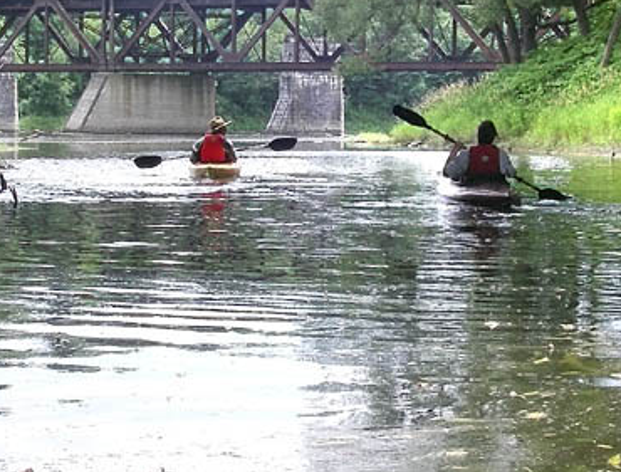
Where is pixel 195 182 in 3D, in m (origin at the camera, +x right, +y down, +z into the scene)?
(-1.49, -0.69, 17.95)

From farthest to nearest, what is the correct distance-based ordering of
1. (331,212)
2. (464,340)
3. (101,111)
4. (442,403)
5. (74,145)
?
(101,111)
(74,145)
(331,212)
(464,340)
(442,403)

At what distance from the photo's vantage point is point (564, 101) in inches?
1284

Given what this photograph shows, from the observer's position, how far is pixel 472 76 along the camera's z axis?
7341 centimetres

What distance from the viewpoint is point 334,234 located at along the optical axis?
1063 cm

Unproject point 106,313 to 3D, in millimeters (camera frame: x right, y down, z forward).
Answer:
(-903, 341, 6159)

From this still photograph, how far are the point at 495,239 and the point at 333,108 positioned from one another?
5272 cm

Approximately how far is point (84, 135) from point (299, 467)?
55.9 m

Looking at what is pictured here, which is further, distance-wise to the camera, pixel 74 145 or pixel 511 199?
pixel 74 145

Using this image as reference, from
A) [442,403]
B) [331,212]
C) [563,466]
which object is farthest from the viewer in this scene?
[331,212]

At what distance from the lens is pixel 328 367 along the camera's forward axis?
4.85 meters

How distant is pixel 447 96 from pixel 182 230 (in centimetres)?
3309

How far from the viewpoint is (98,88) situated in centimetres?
6229

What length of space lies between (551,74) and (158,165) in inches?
632

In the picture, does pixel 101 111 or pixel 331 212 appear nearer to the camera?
pixel 331 212

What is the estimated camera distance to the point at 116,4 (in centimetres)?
6115

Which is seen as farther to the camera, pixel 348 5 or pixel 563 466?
pixel 348 5

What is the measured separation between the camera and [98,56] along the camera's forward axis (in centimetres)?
5916

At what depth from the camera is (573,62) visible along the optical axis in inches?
1406

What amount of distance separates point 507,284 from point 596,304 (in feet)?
2.96

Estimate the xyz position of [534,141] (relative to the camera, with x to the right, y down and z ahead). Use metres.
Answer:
(5.13, -2.16, 32.06)

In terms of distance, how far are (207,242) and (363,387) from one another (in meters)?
5.34

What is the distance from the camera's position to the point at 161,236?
1031cm
